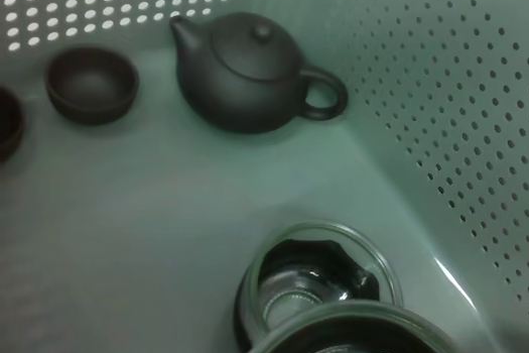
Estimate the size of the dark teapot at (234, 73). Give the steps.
Physical span: about 8.6 cm
Edge pixels: (177, 76), (320, 69)
Apparent span = sqrt((320 - 177)^2 + (76 - 69)^2) = 143 px
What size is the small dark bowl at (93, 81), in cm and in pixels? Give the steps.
Physical span: about 4.5 cm
Edge pixels: (92, 47), (92, 124)
Apparent span = 124 - 47 = 77 px
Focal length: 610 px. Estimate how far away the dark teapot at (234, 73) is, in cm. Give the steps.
Distance from the camera = focal length * physical span / apparent span = 610 * 8.6 / 143 = 36.7 cm
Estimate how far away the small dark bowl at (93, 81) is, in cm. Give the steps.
Distance from the camera = focal length * physical span / apparent span = 610 * 4.5 / 77 = 35.6 cm
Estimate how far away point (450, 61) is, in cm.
32.2
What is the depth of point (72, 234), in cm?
30.4
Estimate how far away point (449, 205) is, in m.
0.356
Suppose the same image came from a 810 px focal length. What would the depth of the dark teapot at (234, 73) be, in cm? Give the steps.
Distance from the camera = focal length * physical span / apparent span = 810 * 8.6 / 143 = 48.7 cm
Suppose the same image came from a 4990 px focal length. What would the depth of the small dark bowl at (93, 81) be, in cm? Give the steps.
Distance from the camera = focal length * physical span / apparent span = 4990 * 4.5 / 77 = 291.6 cm
